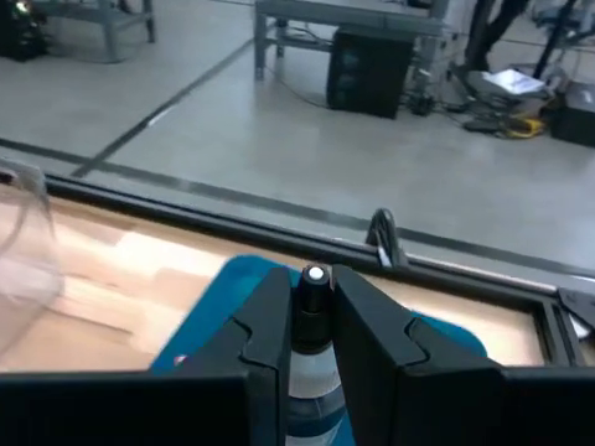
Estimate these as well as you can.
From the camera, how far is pixel (x=451, y=176) (metres)? Format: JSON
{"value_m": 2.14}
How far does pixel (x=451, y=176) sit from pixel (x=591, y=275) (metres)? Format: JSON
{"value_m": 0.76}
What's the straight distance from pixel (x=482, y=191) over to pixel (x=417, y=98) (metres)? Format: JSON
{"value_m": 0.90}
Checking: how far is pixel (x=398, y=397) from my camera right now (metres)? Format: JSON
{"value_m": 0.06}
Estimate the camera's range to pixel (x=132, y=361). Measure in metres. Format: JSON
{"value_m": 0.30}
